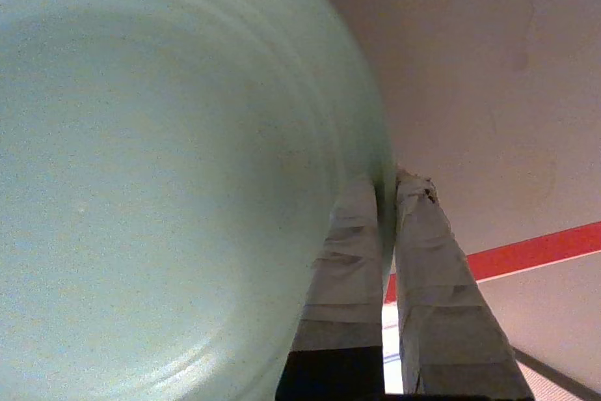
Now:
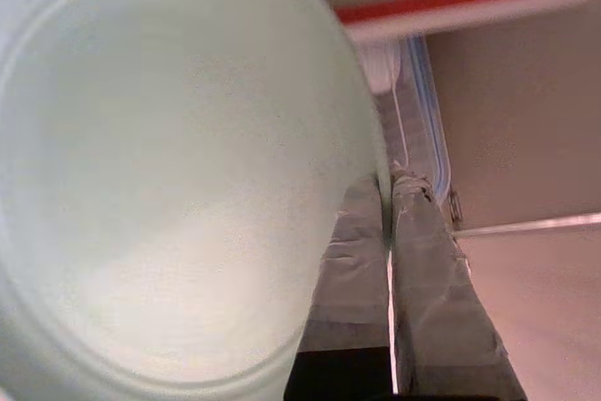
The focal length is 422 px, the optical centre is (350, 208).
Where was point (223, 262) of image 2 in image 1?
out of view
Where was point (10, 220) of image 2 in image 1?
out of view
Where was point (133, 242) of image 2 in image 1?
out of view
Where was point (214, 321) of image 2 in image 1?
out of view
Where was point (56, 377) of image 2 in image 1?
out of view
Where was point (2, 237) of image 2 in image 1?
out of view
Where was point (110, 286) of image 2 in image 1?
out of view
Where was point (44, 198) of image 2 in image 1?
out of view
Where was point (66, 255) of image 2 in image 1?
out of view
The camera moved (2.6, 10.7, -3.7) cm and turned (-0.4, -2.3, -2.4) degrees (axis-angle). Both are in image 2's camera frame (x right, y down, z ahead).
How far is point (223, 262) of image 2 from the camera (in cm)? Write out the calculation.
Match in image 1: out of view, so can't triangulate
Depth ~ 17.6 cm
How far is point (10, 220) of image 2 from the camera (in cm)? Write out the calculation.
Match in image 1: out of view, so can't triangulate
Depth ~ 18.6 cm
